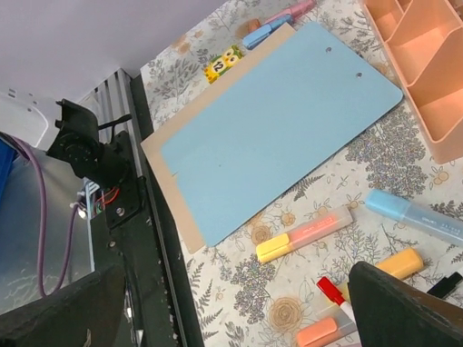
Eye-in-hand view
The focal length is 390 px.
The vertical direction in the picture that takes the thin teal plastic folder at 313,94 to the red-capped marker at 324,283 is down.
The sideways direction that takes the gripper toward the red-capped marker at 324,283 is right.
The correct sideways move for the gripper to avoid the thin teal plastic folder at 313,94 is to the left.
